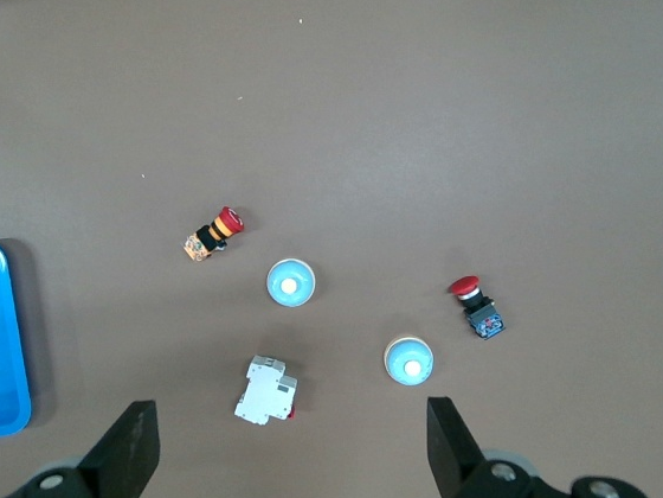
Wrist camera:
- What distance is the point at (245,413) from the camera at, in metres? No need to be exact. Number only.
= 0.60
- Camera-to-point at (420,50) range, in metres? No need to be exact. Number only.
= 0.59
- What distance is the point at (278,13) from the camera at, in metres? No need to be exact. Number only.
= 0.59
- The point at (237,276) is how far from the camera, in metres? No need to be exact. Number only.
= 0.62
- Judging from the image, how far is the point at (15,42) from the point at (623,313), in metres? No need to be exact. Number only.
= 0.89
